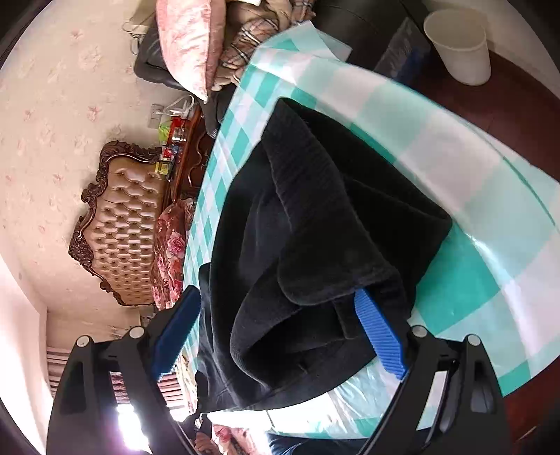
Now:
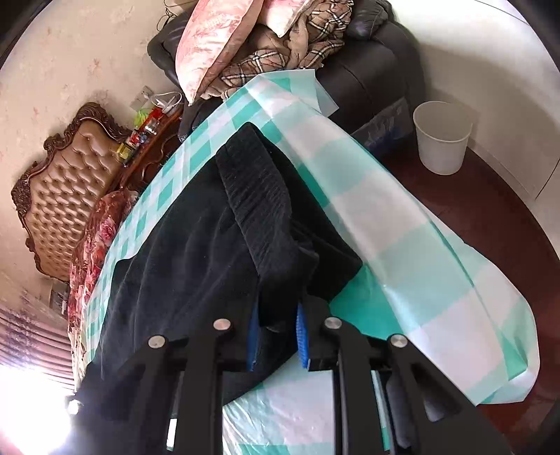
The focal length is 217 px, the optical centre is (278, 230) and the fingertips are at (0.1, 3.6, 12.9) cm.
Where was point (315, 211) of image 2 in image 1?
[387, 171]
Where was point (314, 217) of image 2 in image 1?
[390, 179]
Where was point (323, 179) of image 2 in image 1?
[381, 134]
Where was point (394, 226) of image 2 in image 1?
[471, 173]
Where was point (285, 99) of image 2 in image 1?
[300, 61]
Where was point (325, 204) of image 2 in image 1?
[393, 161]
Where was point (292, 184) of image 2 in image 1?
[353, 146]
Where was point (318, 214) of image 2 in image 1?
[391, 174]
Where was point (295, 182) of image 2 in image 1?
[355, 144]
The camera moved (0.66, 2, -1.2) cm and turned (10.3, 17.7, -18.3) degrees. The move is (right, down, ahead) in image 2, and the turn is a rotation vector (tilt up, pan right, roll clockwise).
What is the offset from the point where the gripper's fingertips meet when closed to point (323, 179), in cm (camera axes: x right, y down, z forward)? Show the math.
Match in image 1: (381, 134)
Lens distortion: too large to triangulate
Estimated depth ≈ 18.2 cm
Right of the camera ≈ 3.9 cm
Down from the camera ≈ -4.5 cm
Offset = (right, down, depth) − fingertips = (3.9, -4.5, 18.2) − (0.1, 3.6, 12.9) = (3.8, -8.1, 5.3) cm
Between the fingers? no
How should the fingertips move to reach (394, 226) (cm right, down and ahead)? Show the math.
Match in image 1: (471, 173)
Lens distortion: large, but it mostly cancels out here
Without the rotation = (471, 173) rotated by (-10.3, -17.7, 18.3) degrees = (375, 261)
Parallax in y = 261 − 226 = 35 px
Pixels from centre = 261 − 230 = 31 px
Depth = (focal length × move down − pixels from centre × move ahead) / parallax = (217 × 2 − 31 × (-1.2)) / 35 = (434 − (-37.2)) / 35 = 471.2 / 35 = 13.5 cm
Right of the camera ≈ 8.0 cm
Down from the camera ≈ -0.3 cm
Offset = (right, down, depth) − fingertips = (8.0, -0.3, 13.5) − (0.1, 3.6, 12.9) = (7.9, -3.9, 0.6) cm
Between the fingers? no
